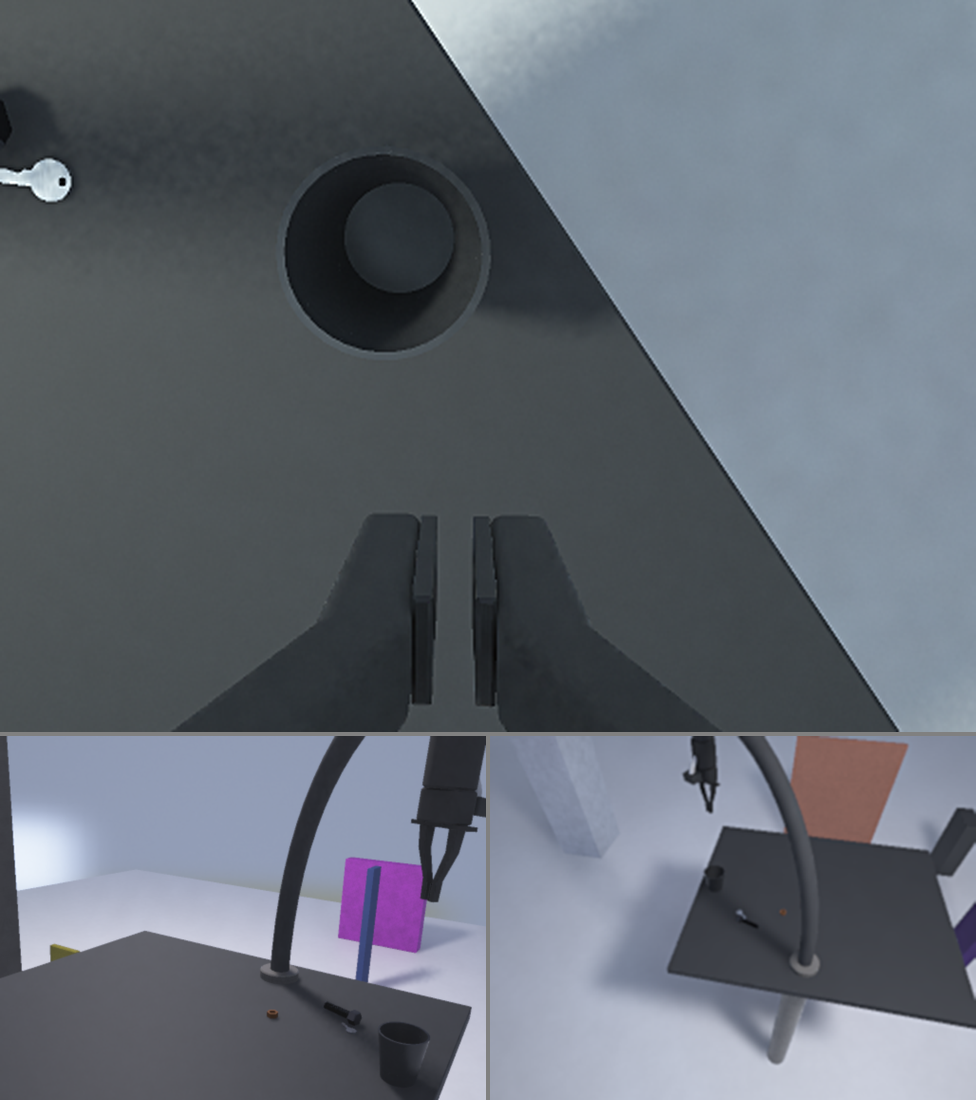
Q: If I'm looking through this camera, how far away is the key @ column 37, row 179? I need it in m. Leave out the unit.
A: 0.394
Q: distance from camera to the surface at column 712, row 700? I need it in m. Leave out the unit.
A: 0.456
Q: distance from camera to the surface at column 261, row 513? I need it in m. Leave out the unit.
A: 0.433
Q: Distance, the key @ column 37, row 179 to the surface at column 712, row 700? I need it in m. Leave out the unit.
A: 0.394
